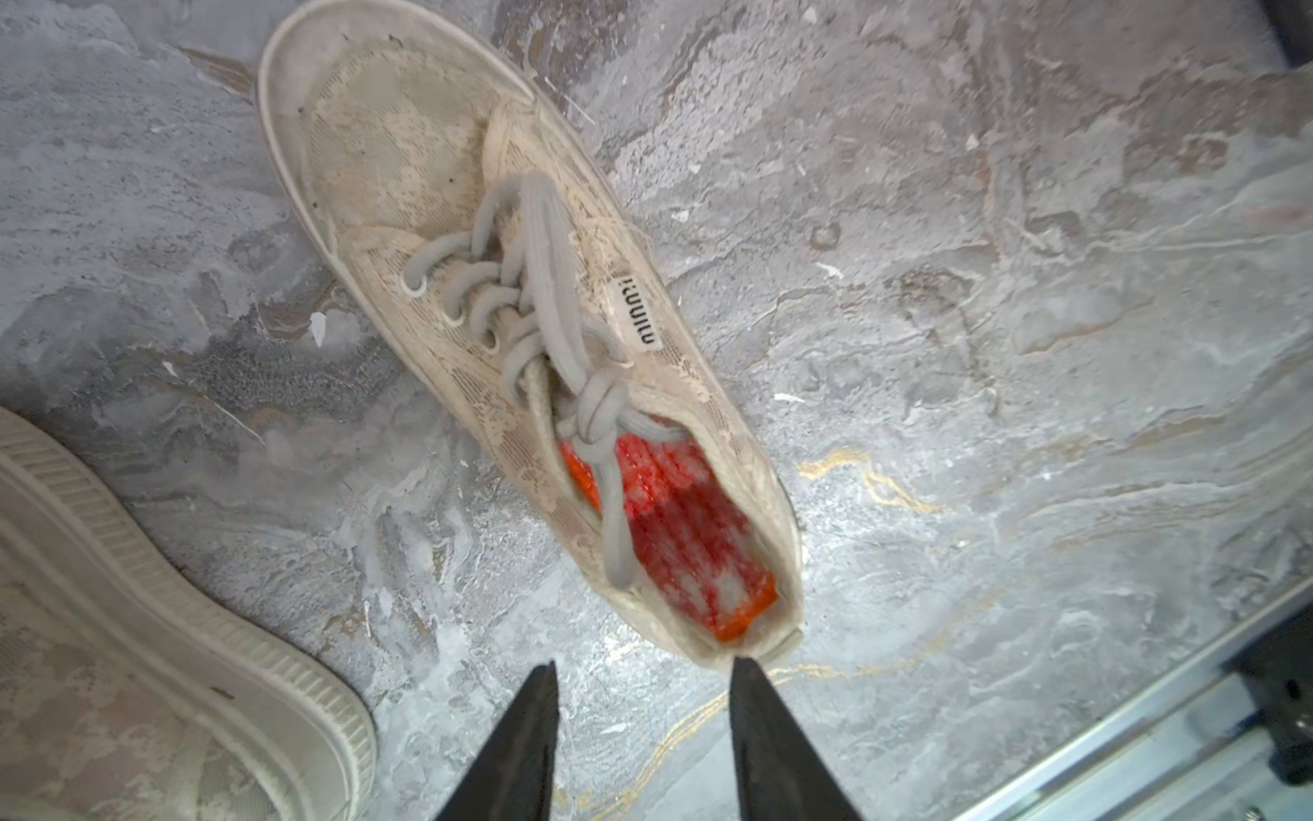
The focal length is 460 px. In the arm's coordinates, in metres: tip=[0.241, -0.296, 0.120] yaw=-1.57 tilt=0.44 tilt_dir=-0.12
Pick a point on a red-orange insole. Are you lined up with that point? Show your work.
Red-orange insole: at (690, 528)
Going straight down, the gripper lands at: (630, 534)
Offset right in the image ≈ 0.015 m
Offset up in the image ≈ 0.020 m
Image right, in the arm's axes = (cos(yaw), sin(yaw)) = (cos(-1.57), sin(-1.57)) = (0.001, -1.000)
Image up, in the arm's axes = (-sin(yaw), cos(yaw)) = (1.000, 0.001)
Move = offset right × image right + offset up × image up = 0.015 × (0.001, -1.000) + 0.020 × (1.000, 0.001) = (0.020, -0.015) m
New position = tip + move = (0.241, -0.296) + (0.020, -0.015) = (0.261, -0.311) m
Distance to move = √(0.020² + (-0.015)²) = 0.025 m
Lined up (within 0.02 m)? 0.025 ≥ 0.02, so no
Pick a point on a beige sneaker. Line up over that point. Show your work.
Beige sneaker: at (357, 87)
Going straight down, the gripper lands at: (630, 534)
Offset right in the image ≈ -0.084 m
Offset up in the image ≈ 0.144 m
Image right, in the arm's axes = (cos(yaw), sin(yaw)) = (cos(-1.57), sin(-1.57)) = (0.001, -1.000)
Image up, in the arm's axes = (-sin(yaw), cos(yaw)) = (1.000, 0.001)
Move = offset right × image right + offset up × image up = -0.084 × (0.001, -1.000) + 0.144 × (1.000, 0.001) = (0.144, 0.084) m
New position = tip + move = (0.241, -0.296) + (0.144, 0.084) = (0.385, -0.212) m
Distance to move = √(0.144² + 0.084²) = 0.167 m
Lined up before the move (within 0.02 m)? 0.167 ≥ 0.02, so no
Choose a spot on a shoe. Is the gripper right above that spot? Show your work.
Shoe: at (166, 713)
Going straight down, the gripper lands at: (630, 534)
Offset right in the image ≈ -0.154 m
Offset up in the image ≈ -0.042 m
Image right, in the arm's axes = (cos(yaw), sin(yaw)) = (cos(-1.57), sin(-1.57)) = (0.001, -1.000)
Image up, in the arm's axes = (-sin(yaw), cos(yaw)) = (1.000, 0.001)
Move = offset right × image right + offset up × image up = -0.154 × (0.001, -1.000) + (-0.042) × (1.000, 0.001) = (-0.042, 0.154) m
New position = tip + move = (0.241, -0.296) + (-0.042, 0.154) = (0.199, -0.142) m
Distance to move = √((-0.042)² + 0.154²) = 0.160 m
Lined up (within 0.02 m)? 0.160 ≥ 0.02, so no
